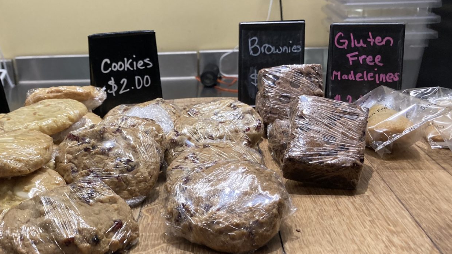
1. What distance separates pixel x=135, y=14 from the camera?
1224mm
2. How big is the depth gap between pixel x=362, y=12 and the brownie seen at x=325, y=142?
388mm
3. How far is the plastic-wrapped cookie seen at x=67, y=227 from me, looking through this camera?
556mm
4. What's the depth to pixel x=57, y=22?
1238mm
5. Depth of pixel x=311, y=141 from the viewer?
672mm
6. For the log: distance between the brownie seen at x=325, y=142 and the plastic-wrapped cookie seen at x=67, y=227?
264mm
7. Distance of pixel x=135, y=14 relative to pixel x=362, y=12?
385mm
